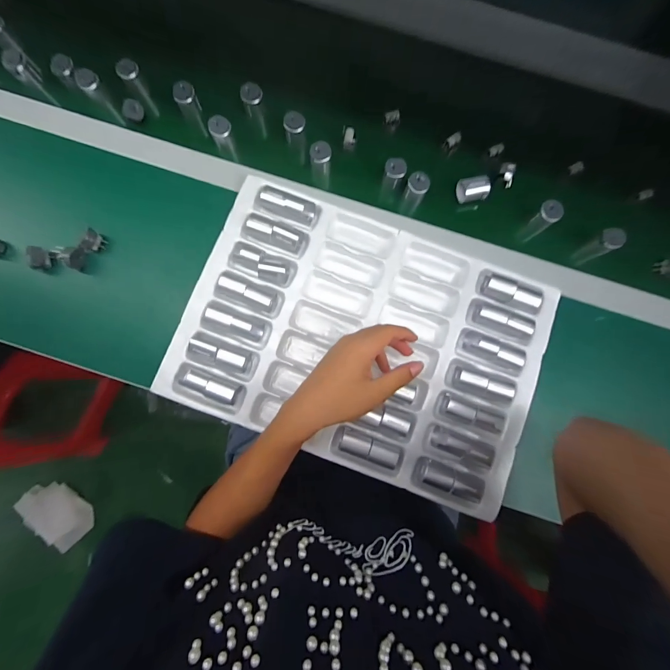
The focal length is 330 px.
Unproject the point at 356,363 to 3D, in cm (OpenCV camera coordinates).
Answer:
(2.2, 2.9, 33.4)

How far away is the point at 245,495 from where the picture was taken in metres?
0.356

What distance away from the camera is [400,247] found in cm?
44.0

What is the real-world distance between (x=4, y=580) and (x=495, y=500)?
4.713ft

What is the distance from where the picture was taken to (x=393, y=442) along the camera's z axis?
408 mm

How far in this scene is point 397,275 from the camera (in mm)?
445

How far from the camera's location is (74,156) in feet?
1.644

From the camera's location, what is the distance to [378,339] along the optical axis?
344mm

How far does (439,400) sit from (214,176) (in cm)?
58.6

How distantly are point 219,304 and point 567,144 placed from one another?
0.539m

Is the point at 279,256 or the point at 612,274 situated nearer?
the point at 279,256

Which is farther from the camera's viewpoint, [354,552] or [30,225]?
[30,225]

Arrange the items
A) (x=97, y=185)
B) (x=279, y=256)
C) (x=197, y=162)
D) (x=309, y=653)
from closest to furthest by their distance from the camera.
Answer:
(x=309, y=653) → (x=279, y=256) → (x=97, y=185) → (x=197, y=162)

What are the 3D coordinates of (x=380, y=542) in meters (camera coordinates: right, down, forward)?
(0.050, 0.231, 0.362)

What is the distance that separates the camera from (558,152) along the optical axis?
482 mm

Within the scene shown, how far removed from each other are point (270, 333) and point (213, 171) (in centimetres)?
41.4

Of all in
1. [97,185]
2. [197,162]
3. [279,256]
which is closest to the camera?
[279,256]

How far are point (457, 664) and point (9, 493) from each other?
1.378 metres

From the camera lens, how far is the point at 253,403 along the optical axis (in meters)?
0.414

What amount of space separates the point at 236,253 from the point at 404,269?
223mm

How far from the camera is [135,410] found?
1.076 meters

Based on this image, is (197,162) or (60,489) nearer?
(197,162)

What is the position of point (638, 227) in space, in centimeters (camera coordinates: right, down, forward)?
(44.9, -15.9, 48.3)
